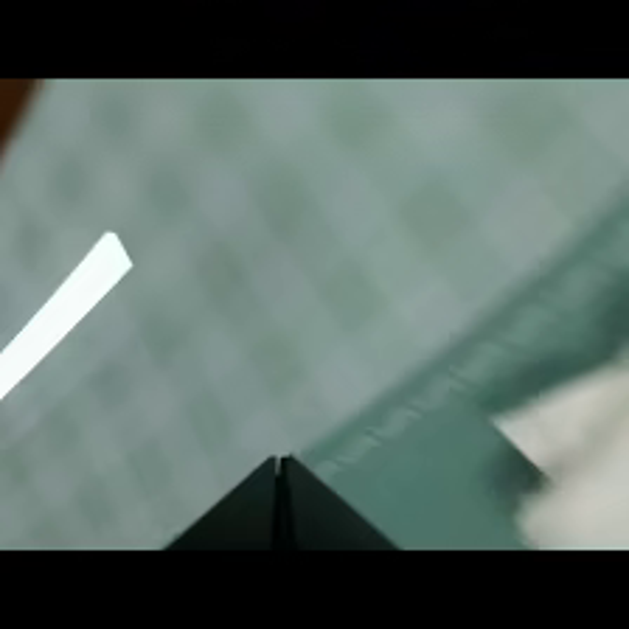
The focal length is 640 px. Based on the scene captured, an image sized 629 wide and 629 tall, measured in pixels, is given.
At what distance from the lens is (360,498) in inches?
17.41

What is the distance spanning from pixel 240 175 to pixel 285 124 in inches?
1.95

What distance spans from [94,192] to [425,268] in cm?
28.9

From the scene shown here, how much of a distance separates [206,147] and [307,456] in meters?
0.246

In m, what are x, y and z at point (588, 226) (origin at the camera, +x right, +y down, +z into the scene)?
(0.177, -0.069, 0.363)

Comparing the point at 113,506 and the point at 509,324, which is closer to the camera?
the point at 509,324

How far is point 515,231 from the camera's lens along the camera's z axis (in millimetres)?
384

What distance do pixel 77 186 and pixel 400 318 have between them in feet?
1.002

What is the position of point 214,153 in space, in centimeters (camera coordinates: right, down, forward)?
(-4.4, -15.0, 49.1)

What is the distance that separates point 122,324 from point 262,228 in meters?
0.152

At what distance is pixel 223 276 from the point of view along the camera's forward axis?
1.592 ft

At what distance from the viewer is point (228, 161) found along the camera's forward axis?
48.5 centimetres

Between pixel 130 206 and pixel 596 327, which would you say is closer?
pixel 596 327

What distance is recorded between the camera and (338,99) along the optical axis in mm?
438

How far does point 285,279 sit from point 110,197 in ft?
0.572

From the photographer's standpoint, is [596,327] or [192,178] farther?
[192,178]

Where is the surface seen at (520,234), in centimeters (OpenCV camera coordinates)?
(14.7, -6.8, 38.2)

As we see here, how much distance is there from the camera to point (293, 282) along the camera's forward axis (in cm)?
45.8

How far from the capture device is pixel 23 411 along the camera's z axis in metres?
0.605

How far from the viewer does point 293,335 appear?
0.461 meters

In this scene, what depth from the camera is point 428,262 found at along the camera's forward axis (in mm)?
411
